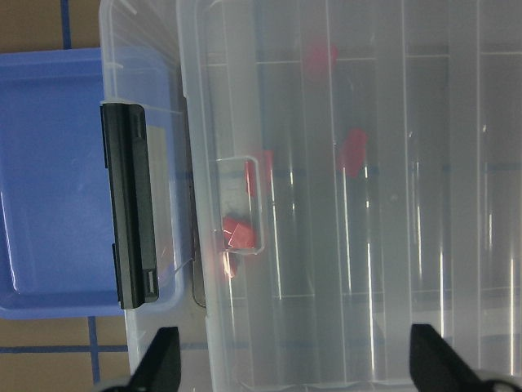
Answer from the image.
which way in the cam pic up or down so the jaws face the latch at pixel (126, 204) Move up in the image.
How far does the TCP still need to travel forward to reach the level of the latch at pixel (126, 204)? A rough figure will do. 16 cm in the pointing direction.
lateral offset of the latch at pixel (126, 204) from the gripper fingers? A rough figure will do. About 13 cm left, I think.
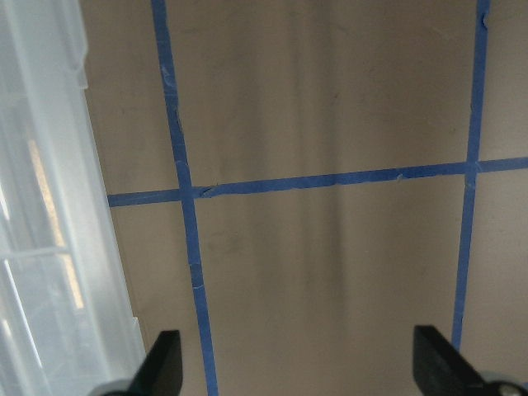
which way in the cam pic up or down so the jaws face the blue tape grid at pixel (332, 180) Move up in the image.
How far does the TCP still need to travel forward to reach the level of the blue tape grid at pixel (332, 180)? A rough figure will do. 16 cm in the pointing direction.
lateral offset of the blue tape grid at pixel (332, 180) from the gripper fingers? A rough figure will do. About 4 cm right, I think.
